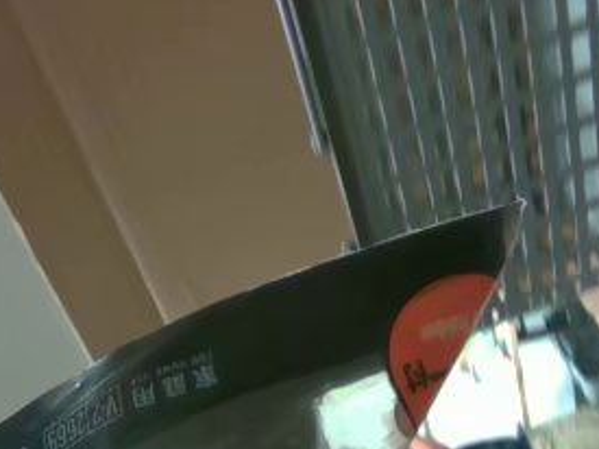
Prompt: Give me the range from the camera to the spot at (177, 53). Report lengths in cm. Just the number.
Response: 95.4

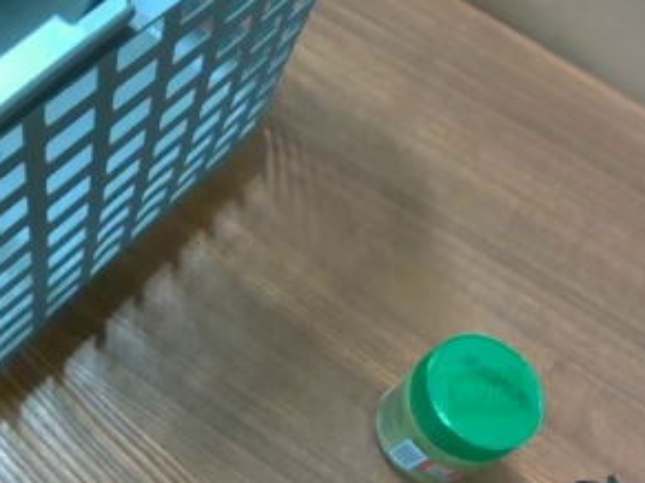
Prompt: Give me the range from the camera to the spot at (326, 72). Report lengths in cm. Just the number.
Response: 61.6

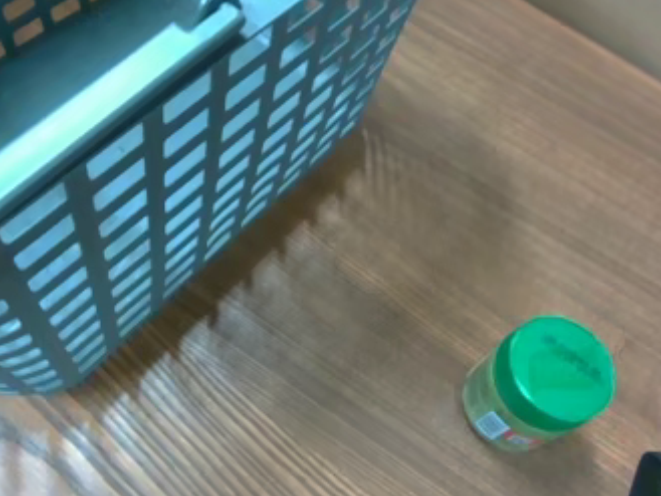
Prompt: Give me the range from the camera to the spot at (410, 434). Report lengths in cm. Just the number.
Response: 43.7

